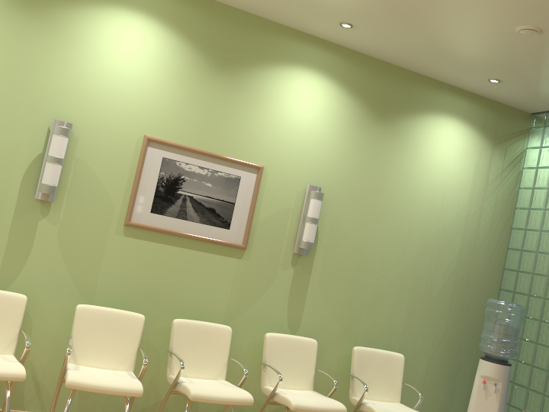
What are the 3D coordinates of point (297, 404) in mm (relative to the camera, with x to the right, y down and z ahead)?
(167, 1423, 4863)

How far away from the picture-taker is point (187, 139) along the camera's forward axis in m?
5.26

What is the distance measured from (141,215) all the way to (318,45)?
6.73 feet

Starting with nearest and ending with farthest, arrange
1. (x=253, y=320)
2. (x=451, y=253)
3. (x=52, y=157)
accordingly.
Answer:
1. (x=52, y=157)
2. (x=253, y=320)
3. (x=451, y=253)

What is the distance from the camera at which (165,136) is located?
5191mm

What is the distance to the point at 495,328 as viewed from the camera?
5411mm

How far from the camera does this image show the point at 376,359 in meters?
5.74

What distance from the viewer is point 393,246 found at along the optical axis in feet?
19.8

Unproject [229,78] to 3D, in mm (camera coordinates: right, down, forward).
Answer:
(-355, -1011, 5378)

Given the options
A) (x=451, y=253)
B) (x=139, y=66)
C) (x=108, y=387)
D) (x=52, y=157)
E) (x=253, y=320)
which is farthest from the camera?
(x=451, y=253)

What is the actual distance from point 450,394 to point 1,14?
497 centimetres

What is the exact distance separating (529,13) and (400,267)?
8.42 feet

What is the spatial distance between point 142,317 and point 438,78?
3.35 m

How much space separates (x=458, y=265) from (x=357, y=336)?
1.23 meters

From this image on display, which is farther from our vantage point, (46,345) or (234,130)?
(234,130)

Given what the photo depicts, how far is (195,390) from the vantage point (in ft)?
15.1

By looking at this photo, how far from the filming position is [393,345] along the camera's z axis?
606 centimetres

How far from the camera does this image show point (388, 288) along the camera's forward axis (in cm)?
602

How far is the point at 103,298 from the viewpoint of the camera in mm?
5044

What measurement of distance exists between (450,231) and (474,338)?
106 cm

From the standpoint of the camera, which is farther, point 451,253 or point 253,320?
point 451,253

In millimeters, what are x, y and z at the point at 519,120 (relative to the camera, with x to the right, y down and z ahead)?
(2392, -830, 6551)

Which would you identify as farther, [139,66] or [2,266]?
[139,66]
